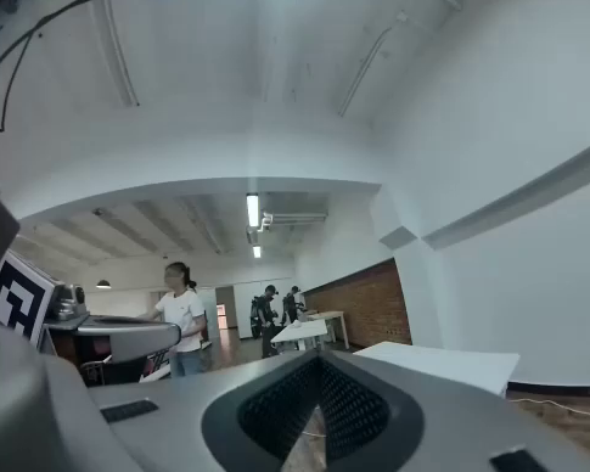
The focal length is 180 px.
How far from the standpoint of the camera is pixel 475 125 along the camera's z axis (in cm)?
84.6

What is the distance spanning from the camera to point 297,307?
15.217 ft

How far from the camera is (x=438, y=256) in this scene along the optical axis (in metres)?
1.38

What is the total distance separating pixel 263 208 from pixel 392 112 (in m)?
2.74

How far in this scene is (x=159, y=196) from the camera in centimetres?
144.0

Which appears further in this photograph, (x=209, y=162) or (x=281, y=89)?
(x=281, y=89)

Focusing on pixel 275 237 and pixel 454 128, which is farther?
pixel 275 237

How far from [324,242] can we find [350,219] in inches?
42.83

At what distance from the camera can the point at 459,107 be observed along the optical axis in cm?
93.0

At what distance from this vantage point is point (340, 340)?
325.9 cm

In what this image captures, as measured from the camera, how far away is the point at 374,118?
75.76 inches

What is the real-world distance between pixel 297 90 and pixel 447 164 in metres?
1.66

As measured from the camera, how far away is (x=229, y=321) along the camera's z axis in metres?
5.34

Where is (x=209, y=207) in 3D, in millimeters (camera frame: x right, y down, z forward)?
(-1660, -570, 3516)

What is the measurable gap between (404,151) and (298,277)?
15.049 ft

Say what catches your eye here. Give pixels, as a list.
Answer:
- table (445,366)

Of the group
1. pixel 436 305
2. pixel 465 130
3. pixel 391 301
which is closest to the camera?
pixel 465 130

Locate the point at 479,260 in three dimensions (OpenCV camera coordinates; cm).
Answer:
(142.4, 15.9, 99.3)
